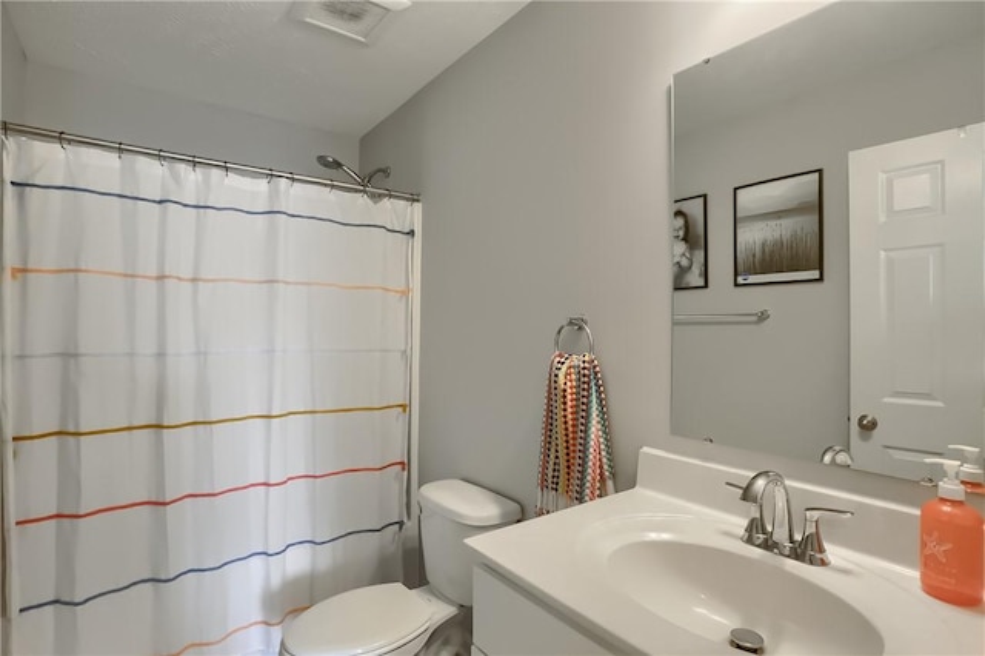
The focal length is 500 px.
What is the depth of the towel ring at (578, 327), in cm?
139.9
